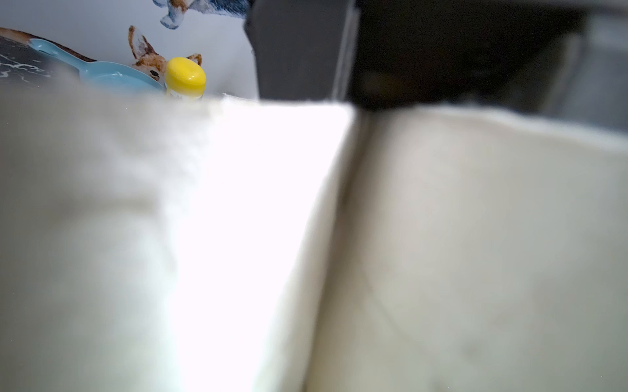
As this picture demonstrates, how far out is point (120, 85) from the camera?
451mm

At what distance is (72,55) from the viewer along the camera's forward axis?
0.450m

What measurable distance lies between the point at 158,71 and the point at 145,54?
0.037m

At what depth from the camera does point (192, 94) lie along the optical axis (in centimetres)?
43.8

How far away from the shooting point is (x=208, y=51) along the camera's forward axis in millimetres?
511

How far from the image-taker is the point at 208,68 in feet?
1.764

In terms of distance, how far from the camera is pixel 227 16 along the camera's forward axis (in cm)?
47.0

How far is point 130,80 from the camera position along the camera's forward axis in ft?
1.560

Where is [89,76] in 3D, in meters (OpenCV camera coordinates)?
(-0.412, -0.204, 0.415)

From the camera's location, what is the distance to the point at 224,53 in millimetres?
521

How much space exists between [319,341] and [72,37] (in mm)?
703

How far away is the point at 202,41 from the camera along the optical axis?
496 millimetres

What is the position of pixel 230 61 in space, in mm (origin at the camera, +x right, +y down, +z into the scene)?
(-188, -297, 538)

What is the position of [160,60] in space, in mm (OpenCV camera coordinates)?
(-339, -283, 507)
